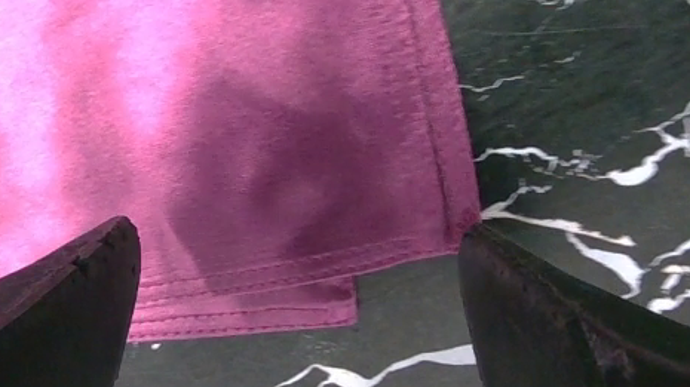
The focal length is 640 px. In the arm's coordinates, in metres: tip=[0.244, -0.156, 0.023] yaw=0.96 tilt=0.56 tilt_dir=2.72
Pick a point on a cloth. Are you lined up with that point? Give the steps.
Cloth: pixel (63, 3)
Spot straight below the gripper: (301, 216)
Offset right in the image: about -0.056 m
Offset up in the image: about 0.050 m
Image right, in the arm's axes = (cos(yaw), sin(yaw)) = (cos(0.96), sin(0.96)) = (0.574, 0.819)
Image up, in the arm's axes = (-sin(yaw), cos(yaw)) = (-0.819, 0.574)
Move = offset right * image right + offset up * image up = -0.056 * (0.574, 0.819) + 0.050 * (-0.819, 0.574) = (-0.073, -0.017) m
Target = tip + move = (0.244, -0.156) + (-0.073, -0.017) = (0.171, -0.173) m
Length of the move = sqrt((-0.073)^2 + (-0.017)^2) = 0.075 m
Lined up (within 0.02 m)? 0.075 >= 0.02, so no
